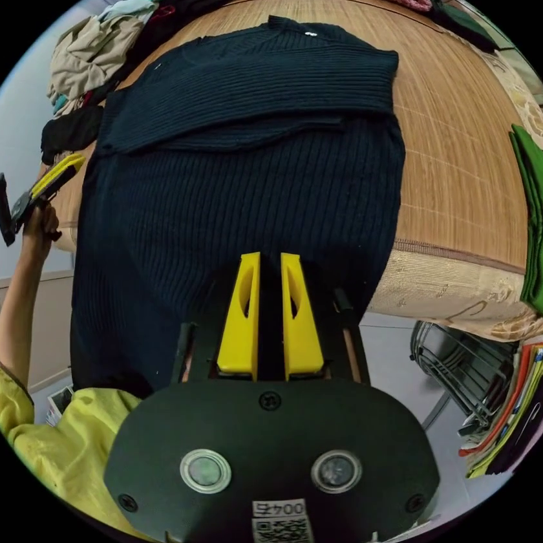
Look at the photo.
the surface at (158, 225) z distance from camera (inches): 7.3
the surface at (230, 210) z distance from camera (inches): 6.5
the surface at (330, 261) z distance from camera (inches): 6.1
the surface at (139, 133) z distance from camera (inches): 6.6
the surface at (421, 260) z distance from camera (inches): 5.6
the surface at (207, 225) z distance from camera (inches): 6.8
